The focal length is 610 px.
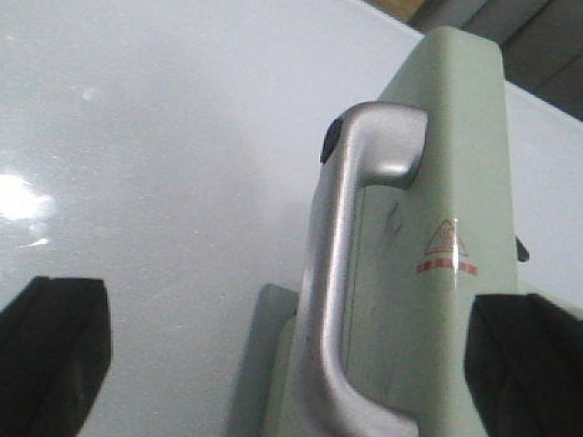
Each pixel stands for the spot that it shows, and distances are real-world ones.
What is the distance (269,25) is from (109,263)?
0.951 ft

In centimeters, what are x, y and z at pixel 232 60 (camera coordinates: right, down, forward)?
(-5.2, -14.0, 53.4)

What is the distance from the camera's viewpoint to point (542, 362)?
0.285 ft

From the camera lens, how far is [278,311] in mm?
453

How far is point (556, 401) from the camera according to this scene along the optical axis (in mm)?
80

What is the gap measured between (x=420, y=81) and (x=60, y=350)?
23.1 cm

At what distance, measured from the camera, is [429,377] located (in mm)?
197

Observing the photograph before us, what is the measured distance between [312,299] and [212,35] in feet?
1.259

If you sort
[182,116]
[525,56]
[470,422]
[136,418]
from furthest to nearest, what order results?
[525,56], [182,116], [136,418], [470,422]

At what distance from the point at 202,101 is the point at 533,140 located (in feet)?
1.376

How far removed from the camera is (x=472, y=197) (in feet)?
0.762

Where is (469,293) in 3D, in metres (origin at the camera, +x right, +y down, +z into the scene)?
(0.061, 0.025, 0.210)

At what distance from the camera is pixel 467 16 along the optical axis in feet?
3.587

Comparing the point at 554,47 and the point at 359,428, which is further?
the point at 554,47

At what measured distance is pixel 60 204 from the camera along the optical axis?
1.331 feet

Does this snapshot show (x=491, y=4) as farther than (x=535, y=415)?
Yes

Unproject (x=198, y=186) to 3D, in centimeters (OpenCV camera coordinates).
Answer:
(-7.0, -2.5, 46.4)

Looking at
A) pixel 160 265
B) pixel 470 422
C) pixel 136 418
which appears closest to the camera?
pixel 470 422

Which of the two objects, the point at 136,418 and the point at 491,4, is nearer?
the point at 136,418

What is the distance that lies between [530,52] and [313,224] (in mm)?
1126

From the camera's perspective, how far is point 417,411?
0.196 meters

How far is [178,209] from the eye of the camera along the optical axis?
44.7 centimetres

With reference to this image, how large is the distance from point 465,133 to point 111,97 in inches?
11.79
